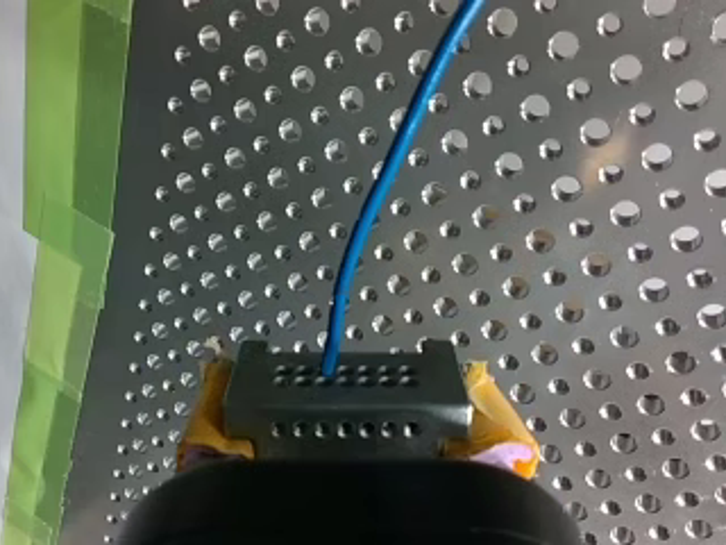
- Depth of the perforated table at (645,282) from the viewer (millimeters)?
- 234 mm or so.
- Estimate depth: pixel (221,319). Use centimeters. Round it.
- 31 cm.
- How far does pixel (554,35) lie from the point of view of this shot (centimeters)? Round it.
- The camera is 21 cm from pixel (554,35).
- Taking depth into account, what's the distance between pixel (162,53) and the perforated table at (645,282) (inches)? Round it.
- ~8 in
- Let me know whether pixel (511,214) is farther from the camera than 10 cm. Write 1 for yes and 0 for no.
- 1
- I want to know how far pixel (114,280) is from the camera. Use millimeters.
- Estimated at 323 mm.
